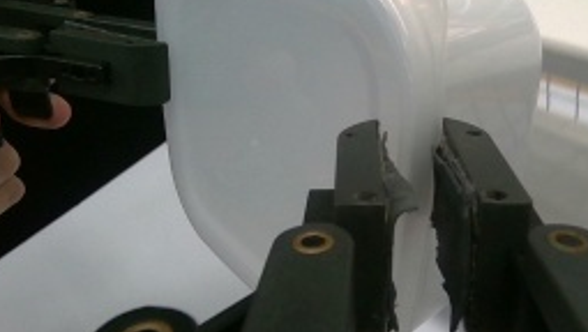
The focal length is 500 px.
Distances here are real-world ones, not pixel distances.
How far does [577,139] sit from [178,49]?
307 millimetres

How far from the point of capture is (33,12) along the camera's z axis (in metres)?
0.214

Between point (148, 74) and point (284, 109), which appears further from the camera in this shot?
point (148, 74)

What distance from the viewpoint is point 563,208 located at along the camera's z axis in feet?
1.063

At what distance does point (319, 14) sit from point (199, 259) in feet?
1.115

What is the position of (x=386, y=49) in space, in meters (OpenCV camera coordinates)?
(0.019, -0.024, 0.101)

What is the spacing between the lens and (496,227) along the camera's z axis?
0.071 meters

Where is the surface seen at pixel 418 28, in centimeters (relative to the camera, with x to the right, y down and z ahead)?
(2.5, -2.8, 9.9)

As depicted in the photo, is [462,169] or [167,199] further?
[167,199]

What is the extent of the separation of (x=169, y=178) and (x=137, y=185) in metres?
0.035

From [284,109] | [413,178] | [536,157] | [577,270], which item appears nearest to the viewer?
[577,270]

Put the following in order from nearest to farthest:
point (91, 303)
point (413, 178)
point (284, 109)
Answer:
point (413, 178), point (284, 109), point (91, 303)

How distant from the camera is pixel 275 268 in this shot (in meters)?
0.065

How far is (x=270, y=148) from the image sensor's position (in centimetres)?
17.3

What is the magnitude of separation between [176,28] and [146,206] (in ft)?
1.101

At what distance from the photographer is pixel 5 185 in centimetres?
25.9

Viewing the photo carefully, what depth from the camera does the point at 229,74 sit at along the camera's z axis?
177mm

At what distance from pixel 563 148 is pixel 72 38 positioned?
0.330 m

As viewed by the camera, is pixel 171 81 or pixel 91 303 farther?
pixel 91 303

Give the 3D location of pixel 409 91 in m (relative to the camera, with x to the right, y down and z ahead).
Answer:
(0.024, -0.015, 0.100)

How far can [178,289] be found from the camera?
418mm

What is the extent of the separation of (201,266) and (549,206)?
0.895 feet

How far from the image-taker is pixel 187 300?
40.8 centimetres
